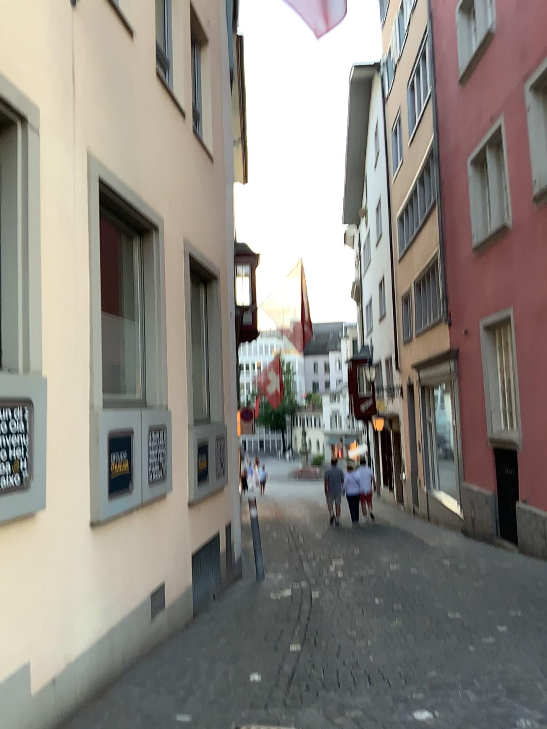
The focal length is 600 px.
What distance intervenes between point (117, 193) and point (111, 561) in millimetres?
2642

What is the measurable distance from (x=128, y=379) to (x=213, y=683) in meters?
2.25

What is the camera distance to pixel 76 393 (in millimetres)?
3670

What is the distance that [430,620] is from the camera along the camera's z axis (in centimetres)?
478

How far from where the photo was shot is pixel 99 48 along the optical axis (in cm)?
433

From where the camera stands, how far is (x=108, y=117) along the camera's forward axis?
4426mm

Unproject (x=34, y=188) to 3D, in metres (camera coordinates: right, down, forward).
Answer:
(-1.29, -0.92, 3.28)

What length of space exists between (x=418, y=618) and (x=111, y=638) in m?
2.42

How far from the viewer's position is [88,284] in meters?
3.86

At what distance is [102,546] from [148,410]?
130 cm

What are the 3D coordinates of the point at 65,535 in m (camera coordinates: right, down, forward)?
(-1.20, 1.03, 3.49)

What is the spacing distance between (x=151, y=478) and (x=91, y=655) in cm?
141

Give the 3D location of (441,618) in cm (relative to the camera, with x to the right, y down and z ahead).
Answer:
(135, 209, 482)

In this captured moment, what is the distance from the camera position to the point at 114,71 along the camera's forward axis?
15.2 feet

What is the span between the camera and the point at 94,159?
4.09 m

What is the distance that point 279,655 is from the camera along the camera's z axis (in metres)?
4.38

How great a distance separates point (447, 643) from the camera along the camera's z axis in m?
4.33
